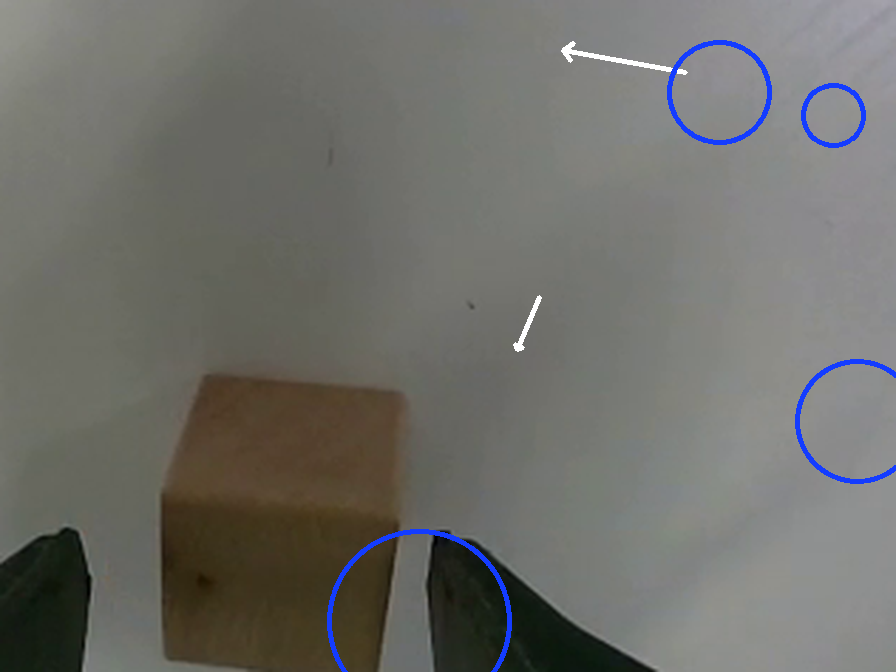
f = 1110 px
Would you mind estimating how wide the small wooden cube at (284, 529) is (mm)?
30
